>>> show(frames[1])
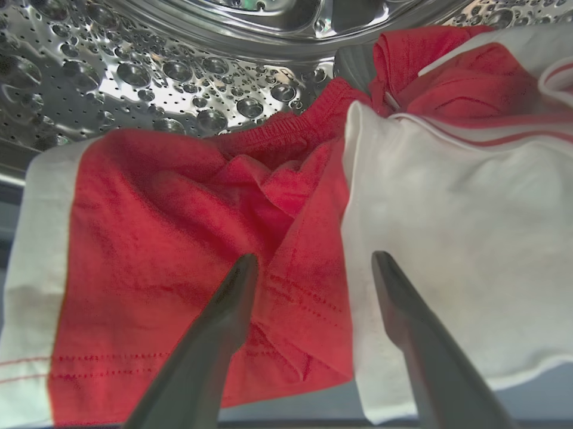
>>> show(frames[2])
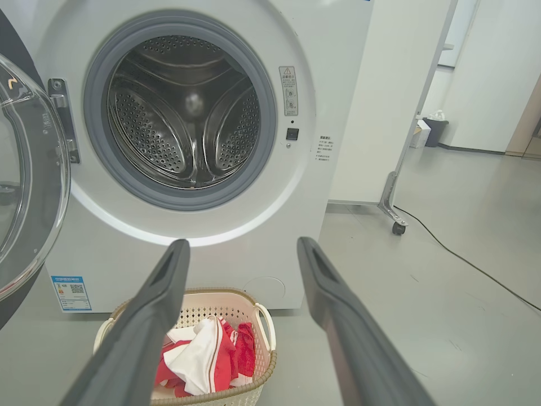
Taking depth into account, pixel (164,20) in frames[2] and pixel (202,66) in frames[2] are 28.5 cm apart.
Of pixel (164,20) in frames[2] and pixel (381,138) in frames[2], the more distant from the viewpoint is pixel (381,138) in frames[2].
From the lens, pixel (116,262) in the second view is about 50.8 cm away.
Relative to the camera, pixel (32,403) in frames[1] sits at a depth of 8.1 cm.
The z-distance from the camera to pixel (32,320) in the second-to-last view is 9.0 cm.
